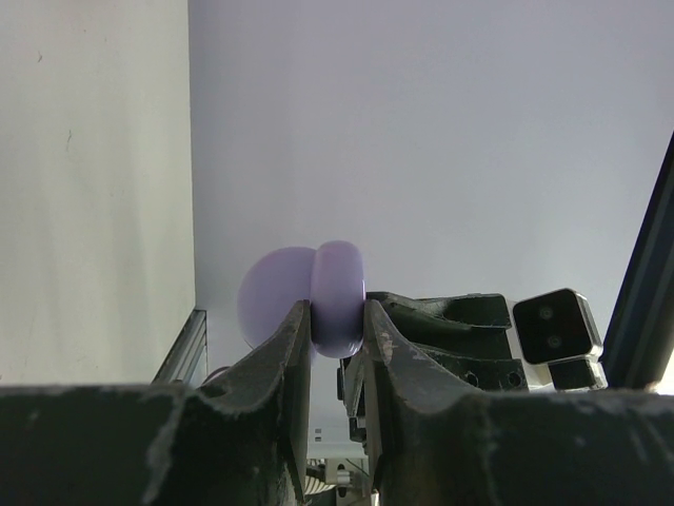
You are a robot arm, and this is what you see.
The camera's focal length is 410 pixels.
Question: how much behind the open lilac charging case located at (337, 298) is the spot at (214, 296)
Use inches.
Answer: 26.8 in

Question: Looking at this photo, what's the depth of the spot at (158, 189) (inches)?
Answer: 20.3 in

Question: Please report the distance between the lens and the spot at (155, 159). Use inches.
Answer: 19.7 in

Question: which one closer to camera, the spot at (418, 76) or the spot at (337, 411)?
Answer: the spot at (418, 76)

